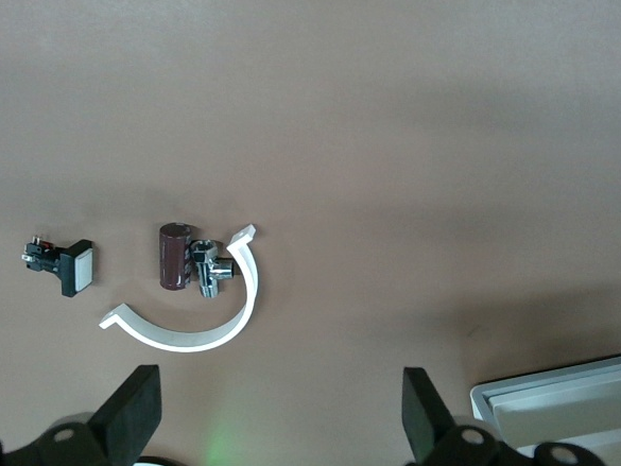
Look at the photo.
Which is at less depth: the white curved strip seen at 192,337 or the brown cylinder seen at 174,255?
The brown cylinder
Which is at less depth: point 425,416 or the small metal fitting seen at 210,266?
Point 425,416
Which is at less depth: point 477,465 or point 101,140?
Point 477,465
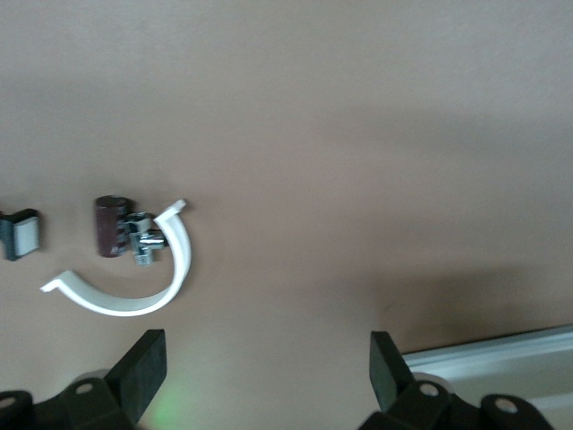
Which is at less depth: point 163,62 or the white curved clip seen at 132,306?
Point 163,62
Which is at less depth: point 209,98 or point 434,332?
Point 209,98
Which is at less depth: point 303,345 or point 309,97?
Point 309,97
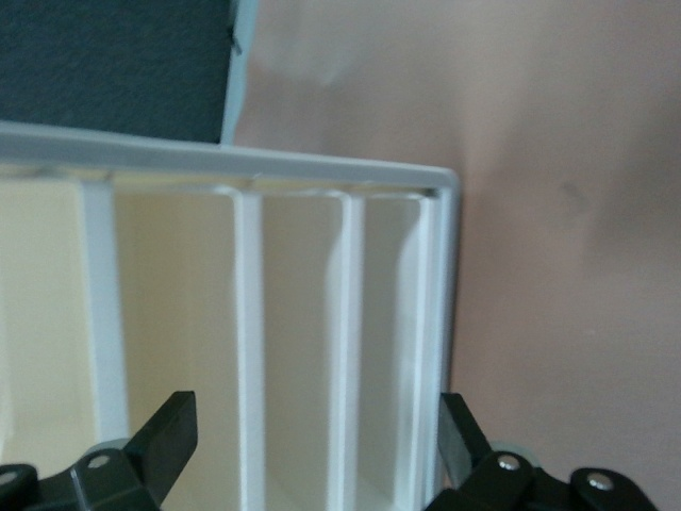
Which is at less depth: point 37,484 or point 599,273?
Point 37,484
Which is at less depth: point 223,308 or point 586,471?
Point 586,471
